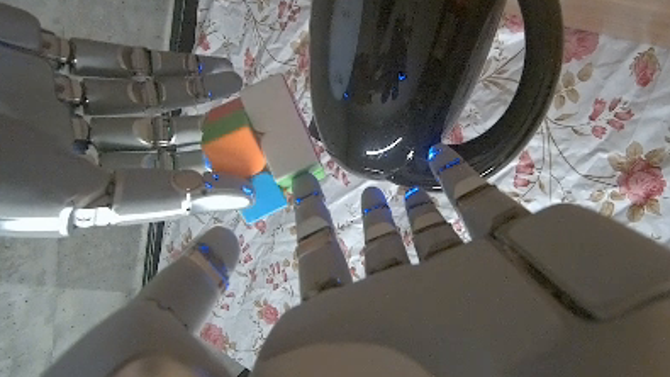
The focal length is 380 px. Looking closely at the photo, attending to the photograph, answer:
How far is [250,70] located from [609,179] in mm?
671

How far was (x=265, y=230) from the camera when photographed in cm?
84.3

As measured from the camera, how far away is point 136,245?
1063mm

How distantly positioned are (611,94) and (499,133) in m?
0.369

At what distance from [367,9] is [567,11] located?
344 millimetres

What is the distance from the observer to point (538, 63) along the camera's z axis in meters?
0.247

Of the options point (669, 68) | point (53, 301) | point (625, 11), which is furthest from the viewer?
point (53, 301)

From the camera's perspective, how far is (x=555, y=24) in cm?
24.1

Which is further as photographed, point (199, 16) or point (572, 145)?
point (199, 16)

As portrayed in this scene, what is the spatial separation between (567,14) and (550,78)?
0.963 feet

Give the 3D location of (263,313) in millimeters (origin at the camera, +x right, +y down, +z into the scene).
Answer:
(-154, 256, 881)

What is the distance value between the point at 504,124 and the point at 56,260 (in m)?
0.973

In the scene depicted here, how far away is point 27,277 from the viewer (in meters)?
0.853

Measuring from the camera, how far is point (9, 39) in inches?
7.71

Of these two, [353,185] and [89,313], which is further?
[89,313]

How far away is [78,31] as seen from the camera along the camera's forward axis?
2.473ft

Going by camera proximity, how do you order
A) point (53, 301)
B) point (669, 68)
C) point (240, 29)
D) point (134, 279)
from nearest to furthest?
point (669, 68)
point (240, 29)
point (53, 301)
point (134, 279)

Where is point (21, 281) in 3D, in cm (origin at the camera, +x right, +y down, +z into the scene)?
(-62.6, 17.0, 84.4)

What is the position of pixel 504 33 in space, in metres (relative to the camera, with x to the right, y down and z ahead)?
(0.268, -0.224, 0.565)

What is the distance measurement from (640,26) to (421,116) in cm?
34.7

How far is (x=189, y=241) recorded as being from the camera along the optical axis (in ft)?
3.227

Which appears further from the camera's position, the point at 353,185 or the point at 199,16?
the point at 199,16

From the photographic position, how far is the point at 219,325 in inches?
38.31
